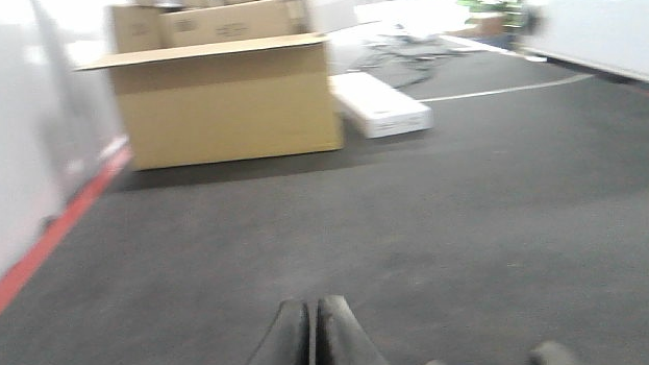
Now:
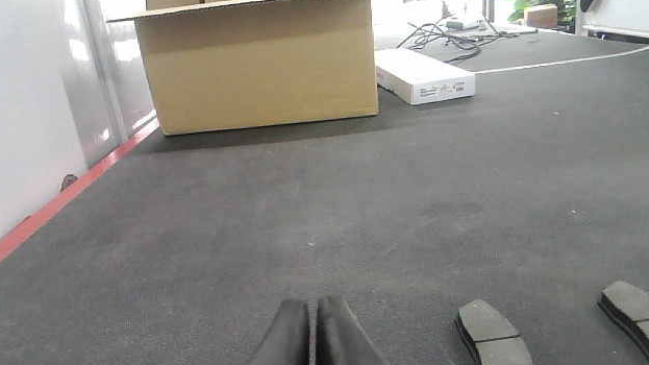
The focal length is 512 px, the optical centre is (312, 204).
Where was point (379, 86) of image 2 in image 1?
[339, 118]
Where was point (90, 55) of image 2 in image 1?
[59, 92]
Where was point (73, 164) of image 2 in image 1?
[50, 205]
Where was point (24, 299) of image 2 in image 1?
[24, 362]
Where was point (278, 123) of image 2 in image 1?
[246, 157]
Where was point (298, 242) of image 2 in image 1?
[275, 296]
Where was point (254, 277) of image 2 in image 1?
[239, 336]
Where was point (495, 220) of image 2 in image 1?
[447, 273]
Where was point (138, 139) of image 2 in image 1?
[110, 172]
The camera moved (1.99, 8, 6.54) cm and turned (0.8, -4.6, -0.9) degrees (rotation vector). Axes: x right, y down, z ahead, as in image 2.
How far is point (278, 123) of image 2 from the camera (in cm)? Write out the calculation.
Same point in image 1: (246, 157)
Lens distortion: small
Corrected for the turn = (246, 157) rotated by (-0.8, 4.6, 0.9) degrees = (288, 164)
Disparity in y = 164 - 123 = 41 px
Pixels from centre = 164 - 204 = -40 px
Depth = (focal length · move down - pixels from centre · move ahead) / disparity = (512 · 8 - (-40) · 6.54) / 41 = (4096 - (-261.6)) / 41 = 4357.6 / 41 = 106.3 cm
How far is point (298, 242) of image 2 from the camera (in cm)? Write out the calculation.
Same point in image 1: (275, 296)
Lens distortion: small
Corrected for the turn = (275, 296) rotated by (-0.8, 4.6, 0.9) degrees = (315, 303)
Disparity in y = 303 - 242 = 61 px
Pixels from centre = 303 - 204 = 99 px
Depth = (focal length · move down - pixels from centre · move ahead) / disparity = (512 · 8 - 99 · 6.54) / 61 = (4096 - 647.46) / 61 = 3448.54 / 61 = 56.5 cm
